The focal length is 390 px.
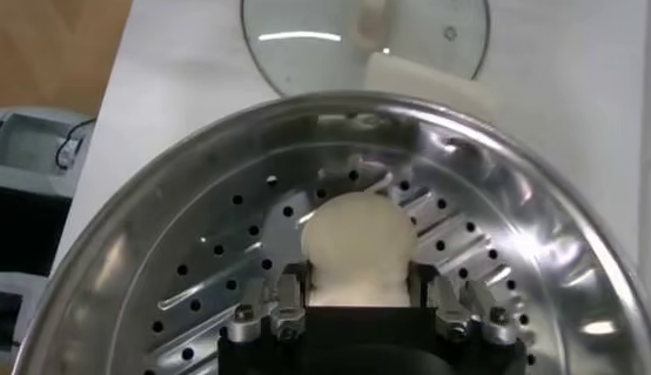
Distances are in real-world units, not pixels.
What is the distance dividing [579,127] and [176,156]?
1.431 ft

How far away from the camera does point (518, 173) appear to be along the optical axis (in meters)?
0.190

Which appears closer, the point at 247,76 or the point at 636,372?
the point at 636,372

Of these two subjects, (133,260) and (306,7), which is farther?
(306,7)

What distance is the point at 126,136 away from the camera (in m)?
0.407

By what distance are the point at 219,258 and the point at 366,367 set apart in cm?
14.4

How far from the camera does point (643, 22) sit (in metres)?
0.445

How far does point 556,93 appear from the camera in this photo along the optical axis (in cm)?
42.8

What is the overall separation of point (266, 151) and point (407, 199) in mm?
97

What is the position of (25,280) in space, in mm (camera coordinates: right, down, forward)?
(-633, 195, 835)

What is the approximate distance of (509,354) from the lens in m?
0.139

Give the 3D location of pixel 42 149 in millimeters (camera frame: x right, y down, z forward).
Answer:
(-673, -90, 935)

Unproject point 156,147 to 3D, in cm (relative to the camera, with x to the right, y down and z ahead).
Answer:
(-17.5, -4.2, 40.6)

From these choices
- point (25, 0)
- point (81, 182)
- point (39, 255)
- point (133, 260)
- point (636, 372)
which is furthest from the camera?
point (25, 0)

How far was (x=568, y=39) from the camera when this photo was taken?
43.8cm

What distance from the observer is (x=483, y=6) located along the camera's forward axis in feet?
1.433

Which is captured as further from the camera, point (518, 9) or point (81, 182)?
point (518, 9)

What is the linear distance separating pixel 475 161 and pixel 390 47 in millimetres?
256

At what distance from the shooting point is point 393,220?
0.228 m

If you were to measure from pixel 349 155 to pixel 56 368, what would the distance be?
0.190 m

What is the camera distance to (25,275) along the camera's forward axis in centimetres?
83.4

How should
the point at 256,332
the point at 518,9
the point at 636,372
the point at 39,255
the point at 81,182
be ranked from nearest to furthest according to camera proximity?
1. the point at 256,332
2. the point at 636,372
3. the point at 81,182
4. the point at 518,9
5. the point at 39,255

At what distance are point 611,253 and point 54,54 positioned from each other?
1421 millimetres
